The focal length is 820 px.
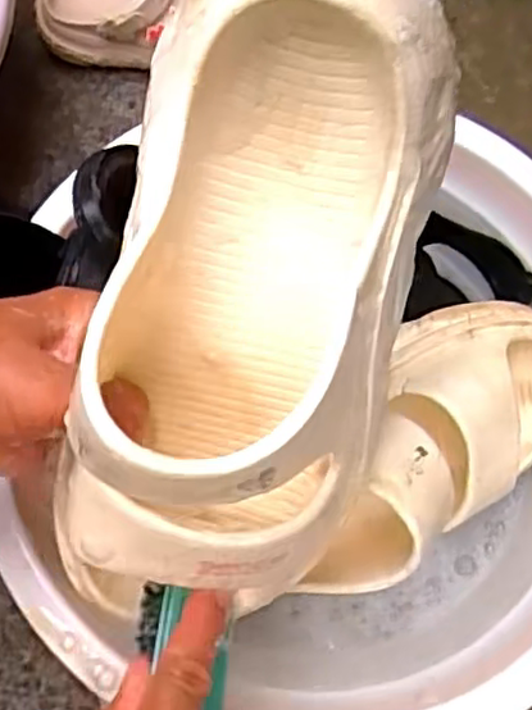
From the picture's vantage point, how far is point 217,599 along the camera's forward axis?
0.35 m

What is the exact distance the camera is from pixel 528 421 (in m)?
0.48

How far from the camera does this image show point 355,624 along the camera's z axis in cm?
48.5

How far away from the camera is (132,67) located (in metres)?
0.61

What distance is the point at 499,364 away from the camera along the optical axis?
436 millimetres

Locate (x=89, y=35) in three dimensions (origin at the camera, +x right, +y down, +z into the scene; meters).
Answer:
(-0.129, -0.233, 0.580)

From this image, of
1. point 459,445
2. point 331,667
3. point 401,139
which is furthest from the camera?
point 331,667

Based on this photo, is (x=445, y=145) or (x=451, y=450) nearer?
(x=445, y=145)

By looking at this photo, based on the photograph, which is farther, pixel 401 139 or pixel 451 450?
pixel 451 450

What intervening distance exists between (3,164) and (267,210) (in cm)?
37.3

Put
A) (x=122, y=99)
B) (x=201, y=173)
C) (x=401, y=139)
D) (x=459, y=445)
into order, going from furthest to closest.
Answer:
(x=122, y=99) > (x=459, y=445) > (x=201, y=173) > (x=401, y=139)

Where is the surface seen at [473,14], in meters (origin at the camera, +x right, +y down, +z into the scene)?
(0.162, -0.266, 0.624)

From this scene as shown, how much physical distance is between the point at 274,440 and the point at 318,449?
0.04 m

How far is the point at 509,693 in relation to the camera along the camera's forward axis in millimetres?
390

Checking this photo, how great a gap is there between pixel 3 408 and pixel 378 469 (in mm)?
174

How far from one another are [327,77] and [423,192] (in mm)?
49

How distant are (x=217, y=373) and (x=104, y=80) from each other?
0.38 metres

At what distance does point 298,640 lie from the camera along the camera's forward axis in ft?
1.58

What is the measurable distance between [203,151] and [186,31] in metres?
0.04

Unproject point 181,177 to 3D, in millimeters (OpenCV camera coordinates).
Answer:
(-29, -60, 273)

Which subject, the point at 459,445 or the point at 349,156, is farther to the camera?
the point at 459,445

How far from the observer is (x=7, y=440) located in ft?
0.97

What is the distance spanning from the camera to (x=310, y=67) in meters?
0.26
